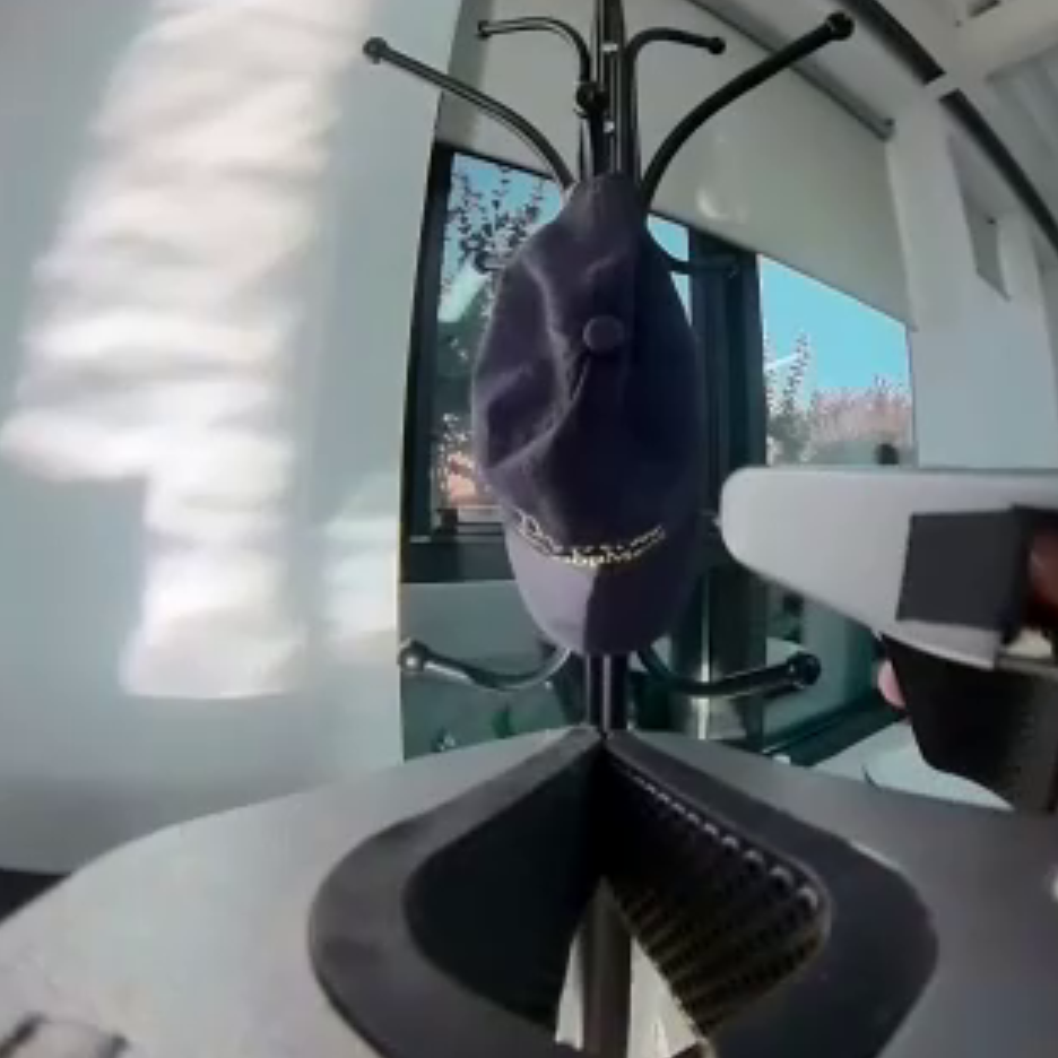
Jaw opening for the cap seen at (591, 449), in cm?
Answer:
11.3 cm
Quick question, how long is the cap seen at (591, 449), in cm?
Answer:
26.6 cm
